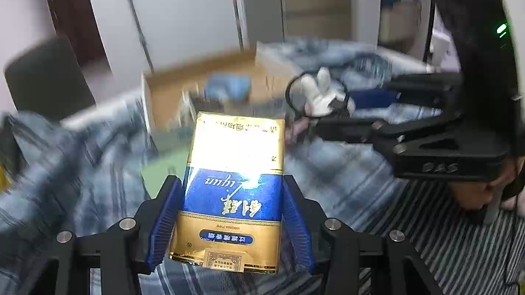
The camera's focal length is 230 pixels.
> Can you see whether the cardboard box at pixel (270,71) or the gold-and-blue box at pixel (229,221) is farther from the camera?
cardboard box
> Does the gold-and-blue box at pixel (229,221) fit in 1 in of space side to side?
no
